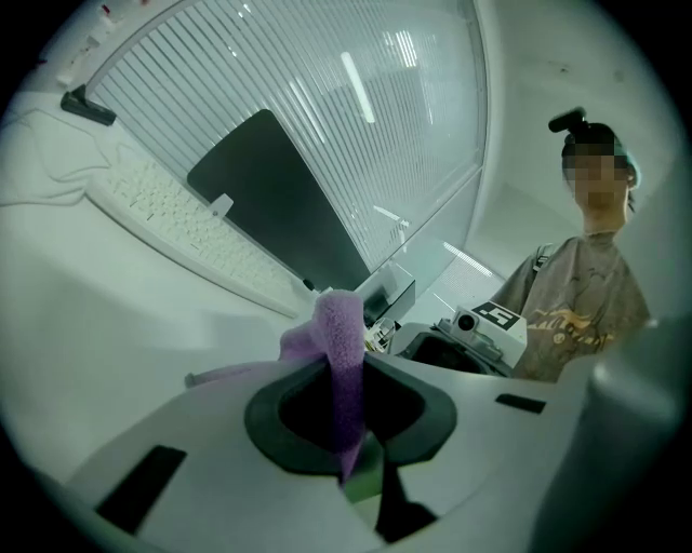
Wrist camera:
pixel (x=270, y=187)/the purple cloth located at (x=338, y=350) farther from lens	pixel (x=270, y=187)
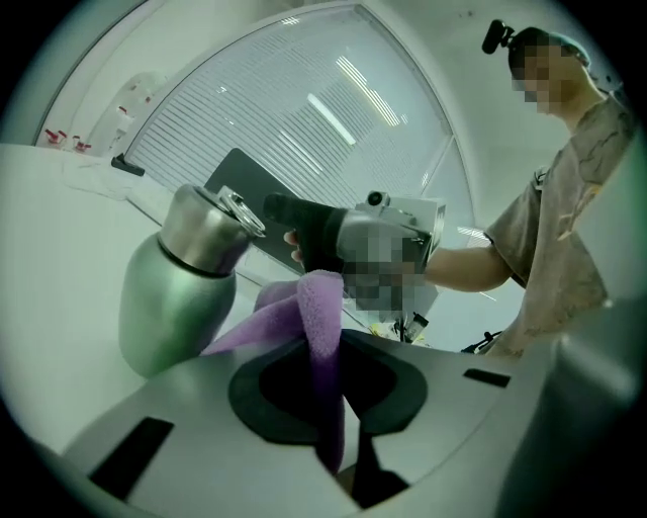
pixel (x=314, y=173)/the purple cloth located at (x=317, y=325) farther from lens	pixel (x=314, y=173)
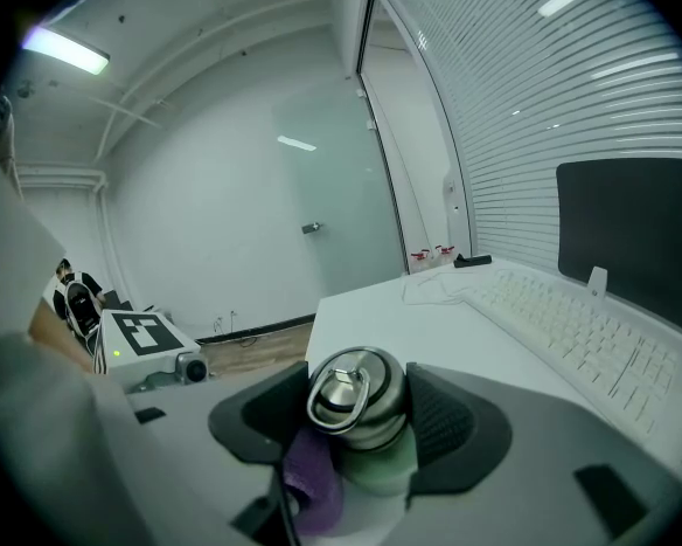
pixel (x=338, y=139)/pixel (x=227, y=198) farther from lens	pixel (x=227, y=198)
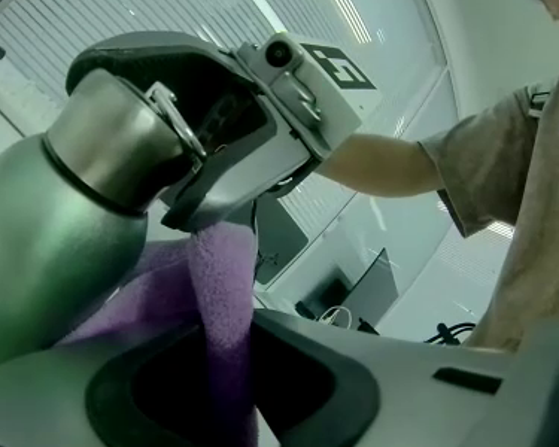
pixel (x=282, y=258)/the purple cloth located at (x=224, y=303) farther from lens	pixel (x=282, y=258)
